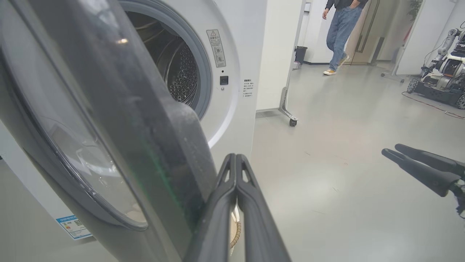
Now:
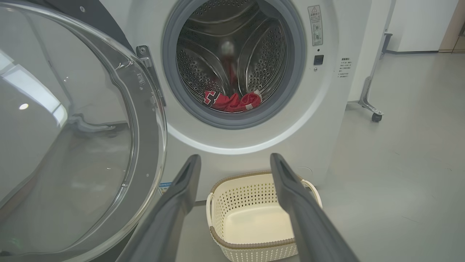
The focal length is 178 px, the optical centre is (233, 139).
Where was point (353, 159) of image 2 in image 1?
[275, 162]
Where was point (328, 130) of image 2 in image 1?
[242, 143]
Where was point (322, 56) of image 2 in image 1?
[226, 76]
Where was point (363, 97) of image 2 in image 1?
[281, 105]
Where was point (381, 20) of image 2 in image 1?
[292, 39]
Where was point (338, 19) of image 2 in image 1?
[235, 45]
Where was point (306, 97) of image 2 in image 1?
[218, 114]
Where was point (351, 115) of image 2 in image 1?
[273, 121]
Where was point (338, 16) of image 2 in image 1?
[235, 42]
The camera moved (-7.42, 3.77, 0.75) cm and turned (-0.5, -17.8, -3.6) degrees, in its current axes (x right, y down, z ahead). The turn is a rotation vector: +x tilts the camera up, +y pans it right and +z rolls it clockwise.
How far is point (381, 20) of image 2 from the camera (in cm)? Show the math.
Match in image 1: (292, 39)
Lens distortion: too large to triangulate
Estimated depth ≈ 82.6 cm
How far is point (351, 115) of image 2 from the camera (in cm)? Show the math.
Match in image 1: (273, 121)
Lens distortion: small
Corrected for the turn = (273, 121) rotated by (0.5, 17.8, 3.6) degrees = (339, 122)
Parallax in x = 339 - 351 = -12 px
Pixels from centre = 339 - 233 = 106 px
Depth = (focal length · move right - pixels from centre · move ahead) / parallax = (178 · (-7.42) - 106 · 0.75) / (-12) = (-1320.76 - 79.5) / (-12) = -1400.26 / (-12) = 116.7 cm
